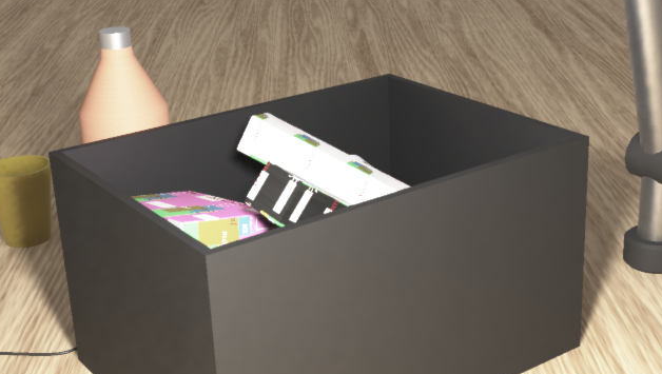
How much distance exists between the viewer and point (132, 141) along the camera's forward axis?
1044 millimetres

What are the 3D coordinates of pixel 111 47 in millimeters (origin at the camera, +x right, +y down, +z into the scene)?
(-213, -135, 1053)

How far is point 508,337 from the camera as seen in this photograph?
0.996m

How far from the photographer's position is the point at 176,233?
0.816 m

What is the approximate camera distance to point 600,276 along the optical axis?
120.5cm

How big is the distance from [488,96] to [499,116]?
0.825m

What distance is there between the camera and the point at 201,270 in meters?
0.787

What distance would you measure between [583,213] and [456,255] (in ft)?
0.519

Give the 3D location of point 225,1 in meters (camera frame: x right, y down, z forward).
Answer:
(-0.270, -0.473, 2.757)

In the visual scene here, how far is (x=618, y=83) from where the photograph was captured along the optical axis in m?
1.920

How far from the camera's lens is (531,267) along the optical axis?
0.987 meters

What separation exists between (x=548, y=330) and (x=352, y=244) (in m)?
0.275

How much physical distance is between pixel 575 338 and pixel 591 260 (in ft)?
0.685

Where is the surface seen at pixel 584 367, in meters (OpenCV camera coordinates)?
(0.243, 0.173, 1.026)

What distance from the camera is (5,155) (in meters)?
1.689

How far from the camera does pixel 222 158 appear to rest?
1.108 metres

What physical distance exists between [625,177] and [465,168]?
0.447 metres
